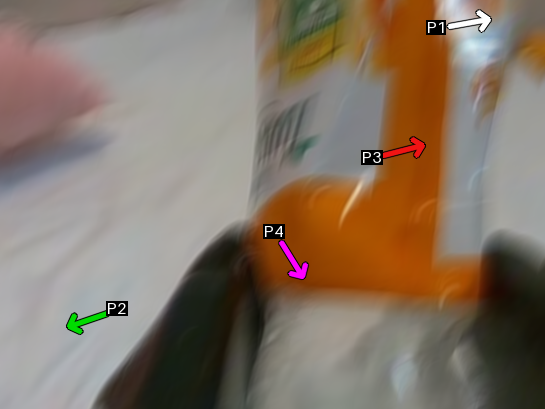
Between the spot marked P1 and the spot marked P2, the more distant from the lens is the spot marked P2.
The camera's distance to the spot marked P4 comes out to 7.9cm.
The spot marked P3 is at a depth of 7.5cm.
